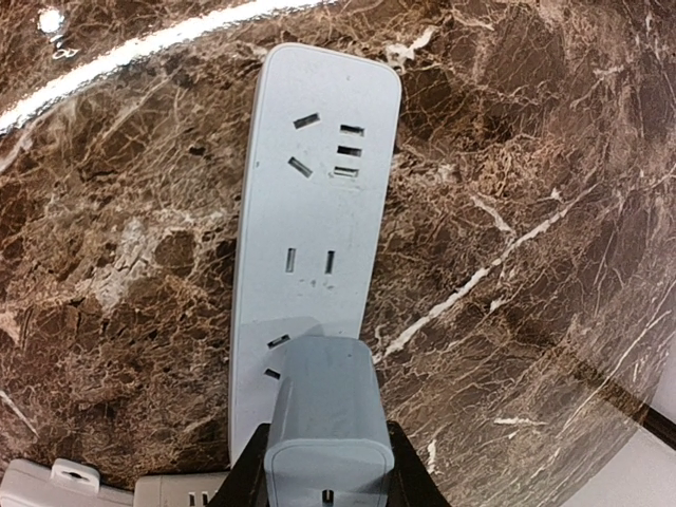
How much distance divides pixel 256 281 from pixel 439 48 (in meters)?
0.119

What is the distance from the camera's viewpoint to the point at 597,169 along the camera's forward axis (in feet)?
0.597

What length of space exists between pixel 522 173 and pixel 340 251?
113mm

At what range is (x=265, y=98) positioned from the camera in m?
0.093

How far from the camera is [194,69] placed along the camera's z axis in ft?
0.350

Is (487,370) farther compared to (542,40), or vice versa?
(487,370)

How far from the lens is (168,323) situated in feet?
0.427

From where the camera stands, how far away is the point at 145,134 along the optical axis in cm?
10.8

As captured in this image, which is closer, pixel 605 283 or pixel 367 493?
pixel 367 493

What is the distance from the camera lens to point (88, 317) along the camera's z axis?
11.9cm

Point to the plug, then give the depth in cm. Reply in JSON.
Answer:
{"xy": [322, 407], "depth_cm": 7.9}

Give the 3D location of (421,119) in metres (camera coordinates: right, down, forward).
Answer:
(0.038, -0.055, 0.137)

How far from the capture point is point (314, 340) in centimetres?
11.1

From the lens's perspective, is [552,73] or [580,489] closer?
[552,73]

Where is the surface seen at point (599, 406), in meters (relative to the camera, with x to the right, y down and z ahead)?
(0.297, 0.166, 0.296)

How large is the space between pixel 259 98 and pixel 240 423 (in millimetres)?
108

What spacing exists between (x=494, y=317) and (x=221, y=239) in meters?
0.149

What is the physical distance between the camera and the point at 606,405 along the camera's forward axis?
0.999ft

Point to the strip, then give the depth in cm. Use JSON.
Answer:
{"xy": [317, 201], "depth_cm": 10.6}
